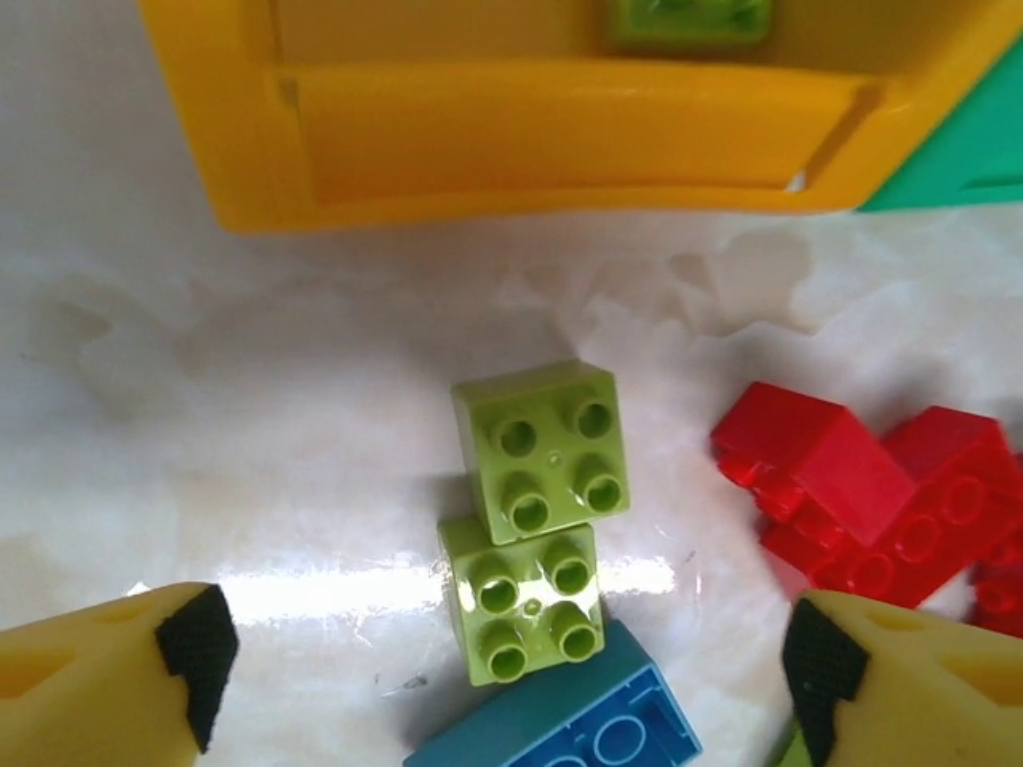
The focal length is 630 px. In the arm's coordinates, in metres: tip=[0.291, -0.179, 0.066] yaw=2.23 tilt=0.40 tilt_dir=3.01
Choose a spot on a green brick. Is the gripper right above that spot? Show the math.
Green brick: at (541, 432)
Going straight down, the gripper lands at: (437, 495)
Offset right in the picture ≈ 0.018 m
Offset up in the picture ≈ 0.019 m
Picture right, in the arm's axes = (cos(yaw), sin(yaw)) = (cos(2.23), sin(2.23)) = (-0.612, 0.790)
Picture up, in the arm's axes = (-sin(yaw), cos(yaw)) = (-0.790, -0.612)
Move = offset right × picture right + offset up × picture up = 0.018 × (-0.612, 0.790) + 0.019 × (-0.790, -0.612) = (-0.026, 0.003) m
Goal = tip + move = (0.291, -0.179) + (-0.026, 0.003) = (0.265, -0.176) m
Distance to move = √((-0.026)² + 0.003²) = 0.026 m
Lined up (within 0.02 m)? 0.026 ≥ 0.02, so no
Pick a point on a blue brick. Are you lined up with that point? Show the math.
Blue brick: at (598, 711)
Going straight down, the gripper lands at: (437, 495)
Offset right in the picture ≈ 0.034 m
Offset up in the picture ≈ -0.051 m
Picture right, in the arm's axes = (cos(yaw), sin(yaw)) = (cos(2.23), sin(2.23)) = (-0.612, 0.790)
Picture up, in the arm's axes = (-sin(yaw), cos(yaw)) = (-0.790, -0.612)
Move = offset right × picture right + offset up × picture up = 0.034 × (-0.612, 0.790) + (-0.051) × (-0.790, -0.612) = (0.019, 0.058) m
Goal = tip + move = (0.291, -0.179) + (0.019, 0.058) = (0.310, -0.121) m
Distance to move = √(0.019² + 0.058²) = 0.061 m
Lined up (within 0.02 m)? 0.061 ≥ 0.02, so no
